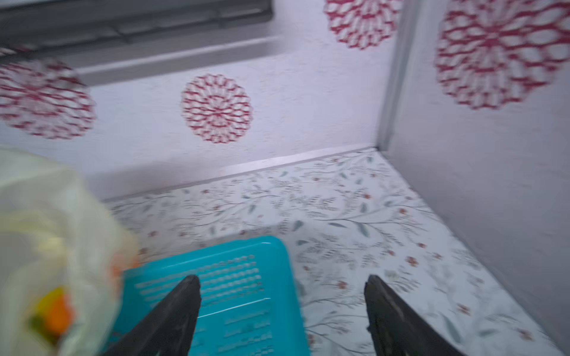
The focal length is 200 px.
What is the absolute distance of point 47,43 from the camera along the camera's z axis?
29.3 centimetres

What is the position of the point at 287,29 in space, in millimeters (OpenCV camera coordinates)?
(9, -287, 426)

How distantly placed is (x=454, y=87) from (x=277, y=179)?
41.6 cm

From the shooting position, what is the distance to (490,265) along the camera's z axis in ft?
1.213

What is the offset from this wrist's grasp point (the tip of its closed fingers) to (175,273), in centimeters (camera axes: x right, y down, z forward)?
(-15.0, 8.3, 18.7)

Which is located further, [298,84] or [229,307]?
[298,84]

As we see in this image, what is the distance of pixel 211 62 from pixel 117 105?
0.244 meters

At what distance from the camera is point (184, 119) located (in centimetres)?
51.4

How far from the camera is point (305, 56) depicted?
46.4 centimetres

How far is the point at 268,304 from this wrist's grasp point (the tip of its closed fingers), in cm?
26.5

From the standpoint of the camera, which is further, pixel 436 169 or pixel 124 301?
pixel 436 169

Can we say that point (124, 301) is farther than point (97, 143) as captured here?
No

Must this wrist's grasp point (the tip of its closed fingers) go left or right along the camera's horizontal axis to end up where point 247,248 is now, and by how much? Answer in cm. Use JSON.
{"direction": "left", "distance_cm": 4.9}

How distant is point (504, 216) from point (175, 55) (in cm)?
68.6

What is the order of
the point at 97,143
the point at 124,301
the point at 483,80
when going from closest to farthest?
the point at 124,301, the point at 483,80, the point at 97,143

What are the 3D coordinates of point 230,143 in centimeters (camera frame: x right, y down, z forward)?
(-14.9, -8.0, 56.9)

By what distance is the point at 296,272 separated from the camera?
1.156 feet

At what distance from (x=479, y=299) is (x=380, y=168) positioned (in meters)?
0.300

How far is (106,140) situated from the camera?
50.9 cm

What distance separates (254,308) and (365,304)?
6.72 inches

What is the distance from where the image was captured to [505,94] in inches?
12.10

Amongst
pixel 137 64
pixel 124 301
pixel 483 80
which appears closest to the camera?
pixel 124 301

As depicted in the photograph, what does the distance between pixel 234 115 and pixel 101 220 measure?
1.169 feet

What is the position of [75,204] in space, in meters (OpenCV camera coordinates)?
(-0.240, 0.034, 0.230)

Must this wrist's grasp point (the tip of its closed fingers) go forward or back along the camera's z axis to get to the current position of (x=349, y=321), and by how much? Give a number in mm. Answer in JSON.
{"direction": "forward", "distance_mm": 197}

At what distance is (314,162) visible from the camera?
577 millimetres

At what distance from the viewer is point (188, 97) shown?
48.4 centimetres
